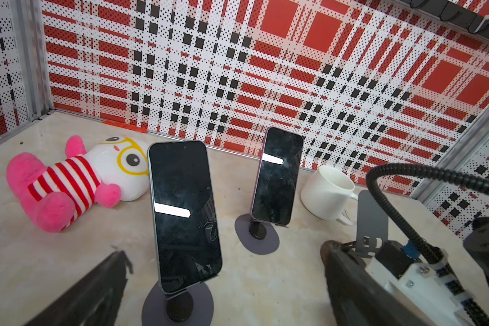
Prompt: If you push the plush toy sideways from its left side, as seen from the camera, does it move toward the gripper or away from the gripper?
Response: Toward the gripper.

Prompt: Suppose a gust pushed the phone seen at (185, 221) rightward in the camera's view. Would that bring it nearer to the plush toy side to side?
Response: No.

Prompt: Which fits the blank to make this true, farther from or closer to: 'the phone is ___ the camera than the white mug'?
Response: Closer to.

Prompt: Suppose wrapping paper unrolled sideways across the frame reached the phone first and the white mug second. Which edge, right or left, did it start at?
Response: Left.

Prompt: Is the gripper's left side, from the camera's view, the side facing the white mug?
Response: No.

